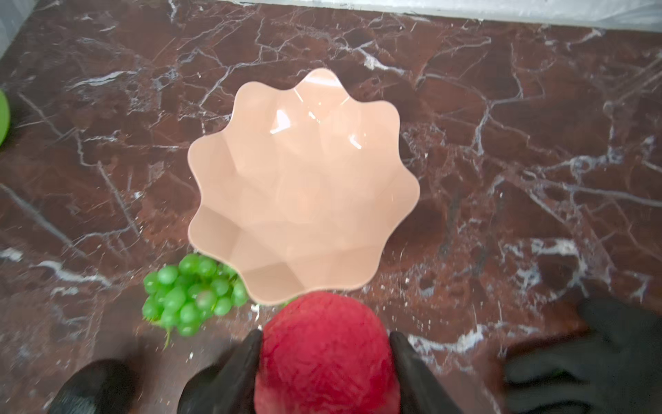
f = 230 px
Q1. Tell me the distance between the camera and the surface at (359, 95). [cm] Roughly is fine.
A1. 35 cm.

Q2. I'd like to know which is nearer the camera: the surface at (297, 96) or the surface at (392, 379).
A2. The surface at (392, 379).

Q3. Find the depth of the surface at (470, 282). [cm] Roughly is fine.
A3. 27 cm.

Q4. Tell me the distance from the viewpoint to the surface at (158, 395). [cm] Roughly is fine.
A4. 27 cm.

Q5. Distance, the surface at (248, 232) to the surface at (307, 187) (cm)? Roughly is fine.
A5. 9 cm.

